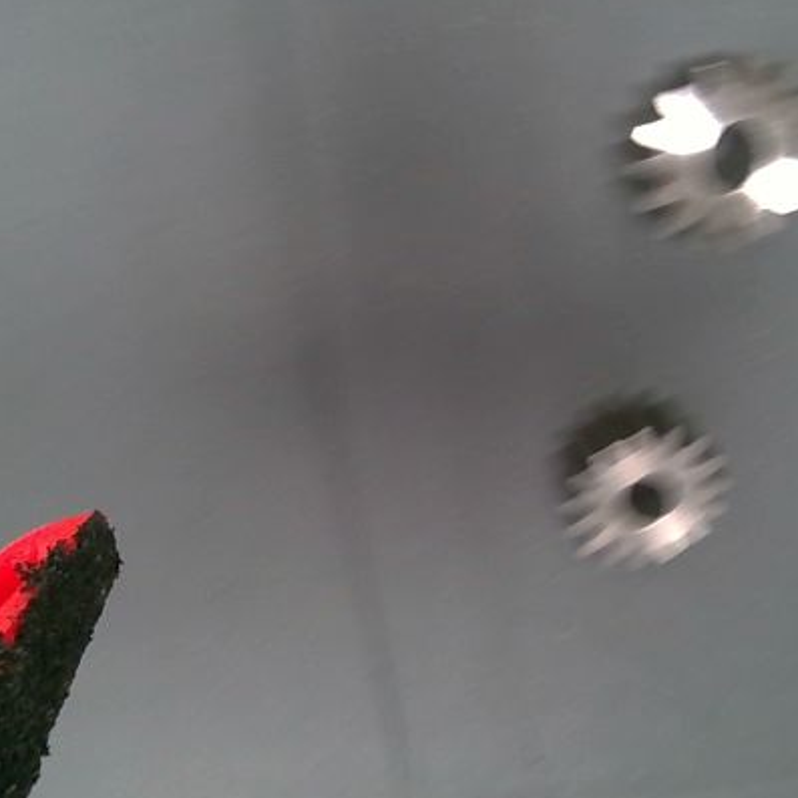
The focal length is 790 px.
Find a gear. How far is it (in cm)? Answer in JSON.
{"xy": [734, 135], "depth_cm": 19.0}
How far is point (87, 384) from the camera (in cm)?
20.8
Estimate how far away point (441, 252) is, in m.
0.199
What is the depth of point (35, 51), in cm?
17.5
